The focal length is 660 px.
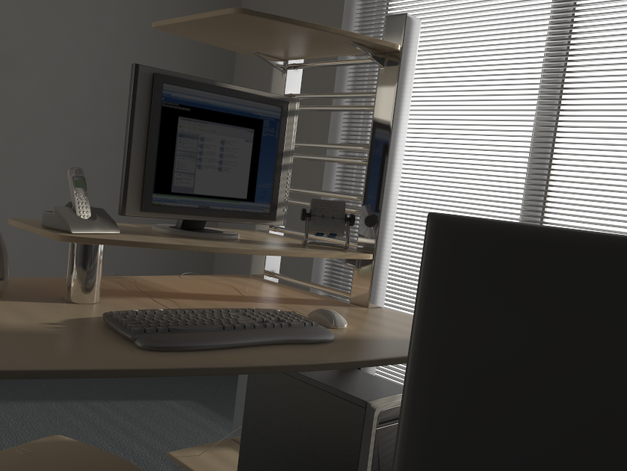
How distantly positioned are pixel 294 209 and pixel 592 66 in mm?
1525

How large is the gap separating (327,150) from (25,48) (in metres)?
1.46

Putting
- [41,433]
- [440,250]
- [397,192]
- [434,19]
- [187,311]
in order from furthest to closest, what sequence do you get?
[434,19] → [41,433] → [397,192] → [187,311] → [440,250]

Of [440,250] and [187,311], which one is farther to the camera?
[187,311]

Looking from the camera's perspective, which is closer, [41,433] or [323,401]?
[323,401]

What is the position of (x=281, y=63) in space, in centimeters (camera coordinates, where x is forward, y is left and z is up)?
(218, 11, 56)

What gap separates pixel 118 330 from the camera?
1.25 metres

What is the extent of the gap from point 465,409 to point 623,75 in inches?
75.9

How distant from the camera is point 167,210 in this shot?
5.58ft

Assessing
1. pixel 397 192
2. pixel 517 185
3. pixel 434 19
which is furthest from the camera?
pixel 434 19

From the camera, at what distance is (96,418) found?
2.72m

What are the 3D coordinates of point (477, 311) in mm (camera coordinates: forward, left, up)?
(846, -207, -96)

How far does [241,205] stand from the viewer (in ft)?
6.07

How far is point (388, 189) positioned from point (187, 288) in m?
0.64

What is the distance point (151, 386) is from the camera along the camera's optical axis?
3203mm

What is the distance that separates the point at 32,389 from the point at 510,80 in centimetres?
245

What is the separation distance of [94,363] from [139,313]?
0.96 ft

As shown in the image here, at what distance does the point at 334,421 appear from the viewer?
1.68 meters

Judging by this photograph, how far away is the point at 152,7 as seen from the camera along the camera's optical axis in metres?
3.35

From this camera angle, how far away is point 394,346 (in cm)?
147

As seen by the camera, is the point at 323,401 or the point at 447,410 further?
the point at 323,401

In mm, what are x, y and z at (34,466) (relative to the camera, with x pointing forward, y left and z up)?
(1638, 704, -583)

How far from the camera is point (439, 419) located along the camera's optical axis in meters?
0.81
